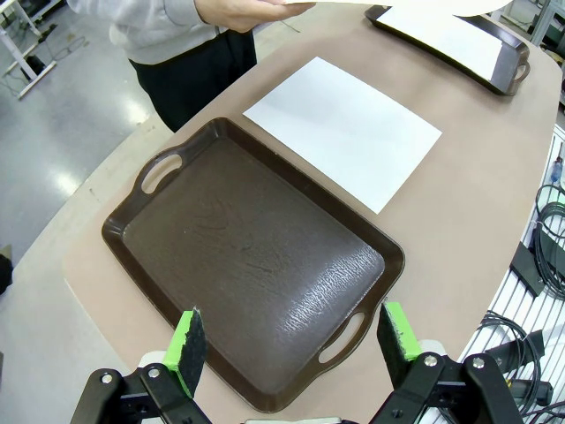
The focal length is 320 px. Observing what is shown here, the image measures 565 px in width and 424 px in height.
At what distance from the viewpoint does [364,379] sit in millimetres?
383

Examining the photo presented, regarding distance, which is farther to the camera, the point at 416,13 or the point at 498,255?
the point at 416,13

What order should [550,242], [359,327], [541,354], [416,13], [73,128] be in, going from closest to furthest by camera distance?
[359,327]
[541,354]
[550,242]
[416,13]
[73,128]

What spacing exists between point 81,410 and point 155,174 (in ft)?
1.606

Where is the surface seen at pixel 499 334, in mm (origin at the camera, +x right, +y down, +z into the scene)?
(428, 232, 497)

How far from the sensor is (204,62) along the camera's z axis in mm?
681

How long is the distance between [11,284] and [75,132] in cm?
112.0

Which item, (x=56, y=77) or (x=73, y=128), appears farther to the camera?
(x=56, y=77)

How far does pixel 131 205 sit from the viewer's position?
49.0 cm

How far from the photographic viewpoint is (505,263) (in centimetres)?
42.1

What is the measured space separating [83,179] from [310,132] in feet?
5.545

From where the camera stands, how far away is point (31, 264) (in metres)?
1.473

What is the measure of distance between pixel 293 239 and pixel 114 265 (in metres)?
0.298

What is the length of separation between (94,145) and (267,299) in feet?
6.151

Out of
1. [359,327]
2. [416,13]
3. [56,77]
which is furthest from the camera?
[56,77]

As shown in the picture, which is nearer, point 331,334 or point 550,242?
point 331,334

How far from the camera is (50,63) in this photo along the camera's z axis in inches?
87.59

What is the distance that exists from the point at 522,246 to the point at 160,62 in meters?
0.903

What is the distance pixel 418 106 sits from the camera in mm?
542

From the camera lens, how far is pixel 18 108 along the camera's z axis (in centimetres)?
206.9

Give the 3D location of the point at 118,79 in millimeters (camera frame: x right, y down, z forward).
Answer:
(-1214, -1021, 1995)

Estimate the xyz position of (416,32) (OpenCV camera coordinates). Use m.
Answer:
(0.316, -0.436, 0.619)

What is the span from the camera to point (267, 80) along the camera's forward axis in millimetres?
589
